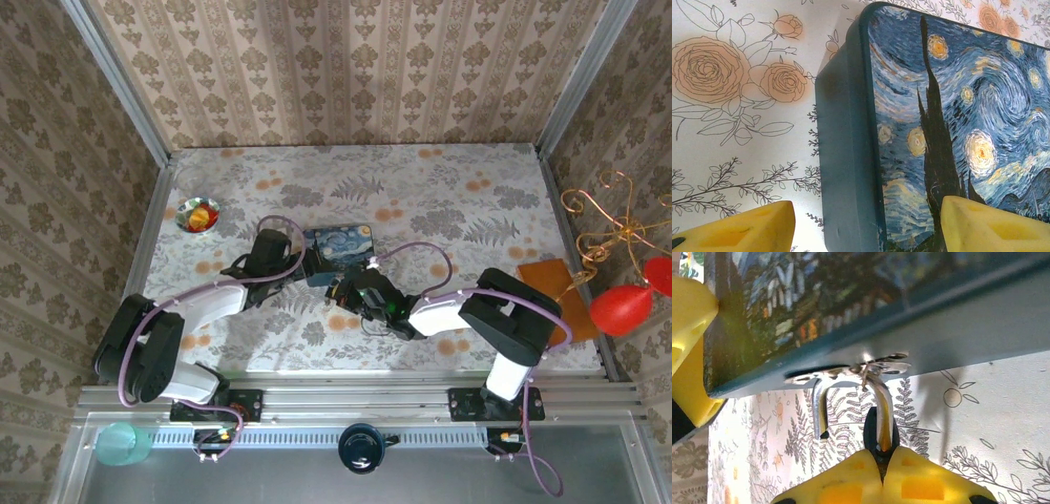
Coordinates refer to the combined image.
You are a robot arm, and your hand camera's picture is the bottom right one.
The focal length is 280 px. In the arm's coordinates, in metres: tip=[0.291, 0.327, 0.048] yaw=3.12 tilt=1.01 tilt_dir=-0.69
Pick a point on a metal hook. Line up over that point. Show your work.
Metal hook: pixel (880, 432)
Spot straight below the gripper: (945, 448)
Offset right in the image ≈ 0.001 m
Offset up in the image ≈ 0.010 m
Image right, in the arm's axes = (cos(yaw), sin(yaw)) = (cos(3.12), sin(3.12)) = (-1.000, 0.022)
Image up, in the arm's axes = (-sin(yaw), cos(yaw)) = (-0.022, -1.000)
Move = offset right × image right + offset up × image up = 0.001 × (-1.000, 0.022) + 0.010 × (-0.022, -1.000) = (-0.001, -0.010) m
New position = tip + move = (0.291, 0.327) + (-0.001, -0.010) = (0.290, 0.317) m
Distance to move = √((-0.001)² + (-0.010)²) = 0.010 m
Lined up already (within 0.02 m)? 0.010 < 0.02, so yes
